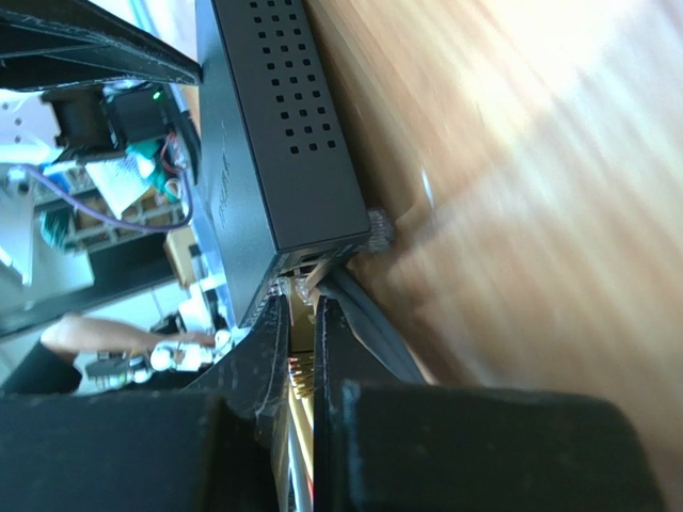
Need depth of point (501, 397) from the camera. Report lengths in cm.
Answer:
3.5 cm
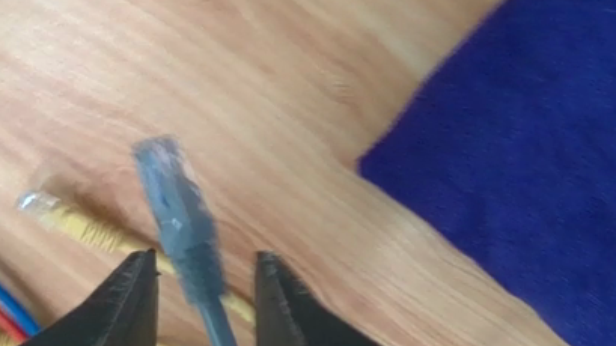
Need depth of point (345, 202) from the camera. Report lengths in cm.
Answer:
25.5 cm
